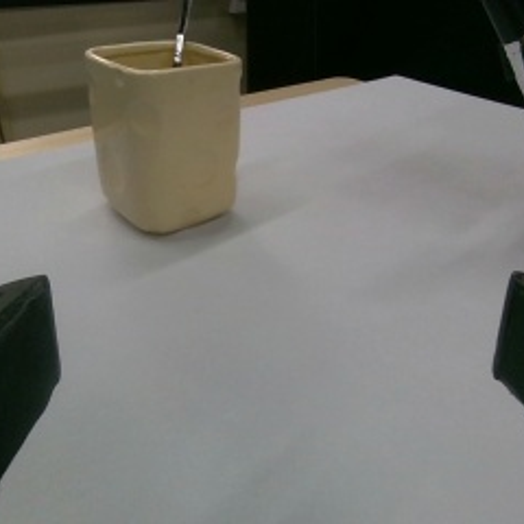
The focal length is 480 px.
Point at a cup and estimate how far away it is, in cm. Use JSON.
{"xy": [167, 110], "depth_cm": 27.2}
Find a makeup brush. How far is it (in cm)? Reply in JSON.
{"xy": [180, 38], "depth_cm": 33.0}
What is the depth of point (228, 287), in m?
0.282
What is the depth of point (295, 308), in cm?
26.7
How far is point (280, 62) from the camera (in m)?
1.505
